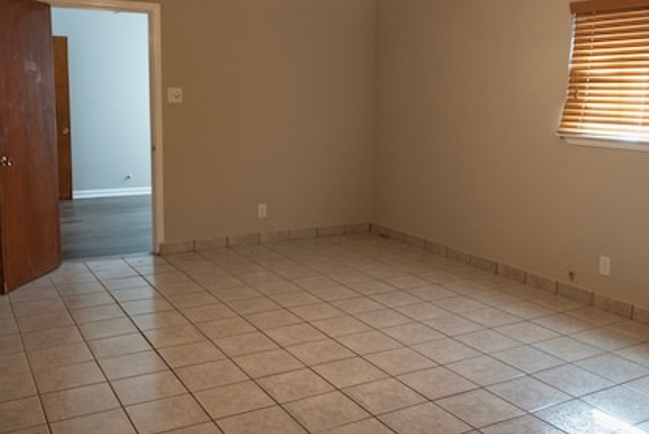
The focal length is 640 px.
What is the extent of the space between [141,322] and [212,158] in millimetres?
2009

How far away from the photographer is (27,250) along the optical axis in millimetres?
4542

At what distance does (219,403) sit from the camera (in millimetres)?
2840

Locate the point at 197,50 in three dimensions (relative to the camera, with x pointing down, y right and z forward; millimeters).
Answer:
(-1373, -1048, 5266)

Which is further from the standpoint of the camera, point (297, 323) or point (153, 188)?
point (153, 188)

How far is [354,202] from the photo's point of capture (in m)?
6.23

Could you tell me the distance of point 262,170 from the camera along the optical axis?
5729 mm

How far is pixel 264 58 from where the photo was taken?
5551 millimetres

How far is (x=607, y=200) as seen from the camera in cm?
396

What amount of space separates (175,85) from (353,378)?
3126 millimetres

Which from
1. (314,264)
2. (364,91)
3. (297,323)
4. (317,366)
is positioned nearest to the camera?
(317,366)

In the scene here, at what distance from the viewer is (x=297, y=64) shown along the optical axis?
5714mm

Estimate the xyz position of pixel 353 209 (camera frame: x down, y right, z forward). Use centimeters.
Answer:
(-7, 28, 624)

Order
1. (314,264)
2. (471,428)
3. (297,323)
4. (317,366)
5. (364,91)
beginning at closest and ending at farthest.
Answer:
1. (471,428)
2. (317,366)
3. (297,323)
4. (314,264)
5. (364,91)

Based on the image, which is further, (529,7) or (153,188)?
(153,188)

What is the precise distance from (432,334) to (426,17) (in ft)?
9.40

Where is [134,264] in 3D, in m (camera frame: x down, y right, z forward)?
(0.36, -1.47, 5.06)

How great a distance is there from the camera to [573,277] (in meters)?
4.25

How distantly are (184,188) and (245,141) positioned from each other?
66 cm

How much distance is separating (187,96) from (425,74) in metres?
2.00

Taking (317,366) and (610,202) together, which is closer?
(317,366)

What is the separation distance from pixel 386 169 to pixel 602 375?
3.26m

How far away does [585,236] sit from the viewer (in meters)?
4.13
